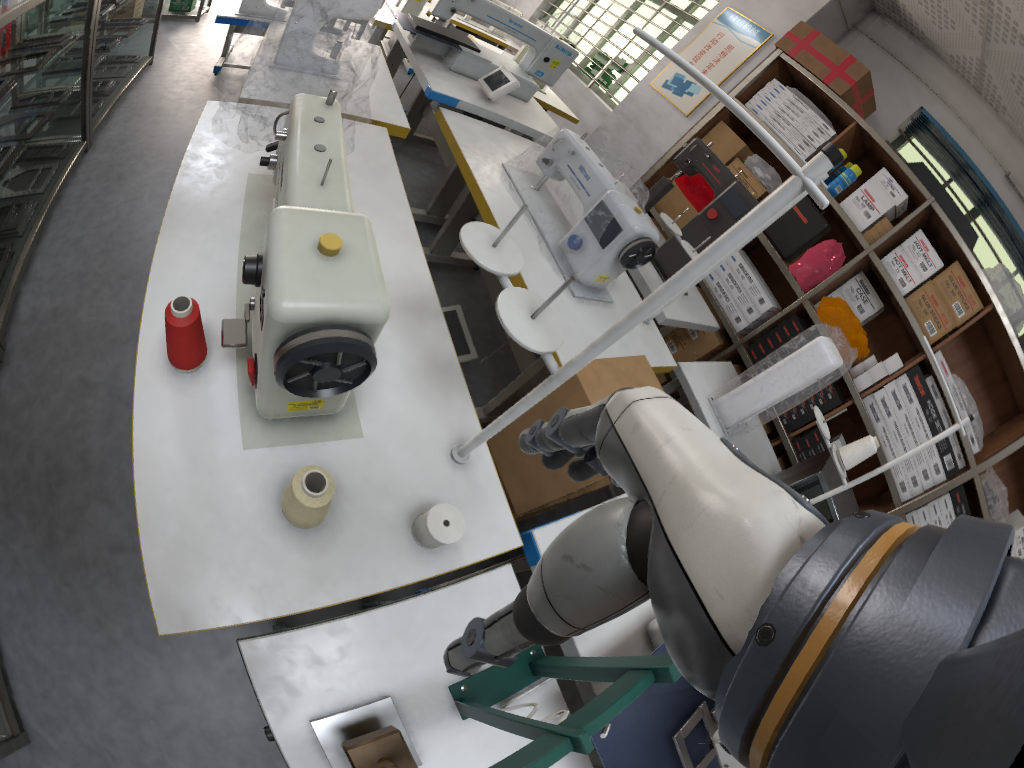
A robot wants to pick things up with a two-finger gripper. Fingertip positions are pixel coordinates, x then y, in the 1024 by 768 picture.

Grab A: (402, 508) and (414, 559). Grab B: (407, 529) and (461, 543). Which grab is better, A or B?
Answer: B

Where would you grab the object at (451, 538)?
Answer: [[425, 503], [449, 552]]

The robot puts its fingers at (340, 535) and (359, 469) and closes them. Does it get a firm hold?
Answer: No

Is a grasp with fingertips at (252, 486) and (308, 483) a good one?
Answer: No

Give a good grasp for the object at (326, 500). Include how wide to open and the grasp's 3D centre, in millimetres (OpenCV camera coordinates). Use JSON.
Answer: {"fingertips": [[283, 477], [337, 507]], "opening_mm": 69, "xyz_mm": [-225, 122, 409]}

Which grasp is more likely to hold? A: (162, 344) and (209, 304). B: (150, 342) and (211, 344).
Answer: A

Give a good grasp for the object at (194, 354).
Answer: [[159, 329], [208, 319]]

